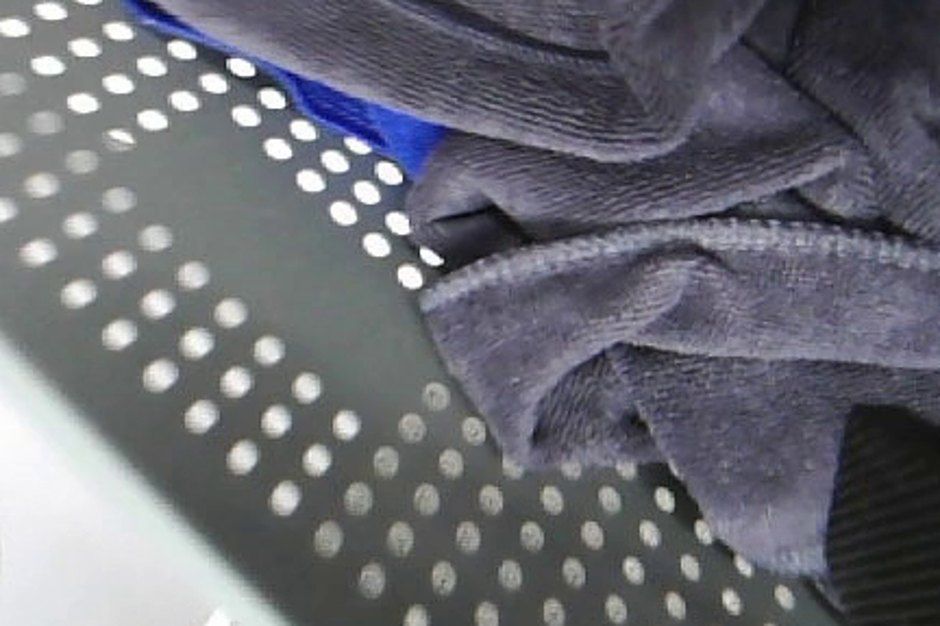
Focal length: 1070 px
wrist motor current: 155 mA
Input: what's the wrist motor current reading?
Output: the wrist motor current is 155 mA.
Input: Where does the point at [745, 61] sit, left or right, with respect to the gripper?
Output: right
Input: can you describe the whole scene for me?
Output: a crumpled grey-purple piece of soft fabric with a stitched edge lies in a dark grey container full of round holes. some bright blue material peeks out from under the fabric, and there's a pale, blurry surface in the bottom left corner. a dark ribbed object shows at the right edge.
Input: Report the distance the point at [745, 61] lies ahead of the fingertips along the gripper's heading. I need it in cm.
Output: about 9.6 cm
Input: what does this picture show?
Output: it's a close-up of plush grey-purple fabric bunched up in a grey container with rows of round holes, with a bit of blue material beside it.
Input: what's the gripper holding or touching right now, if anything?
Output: seemingly the grey-purple fabric
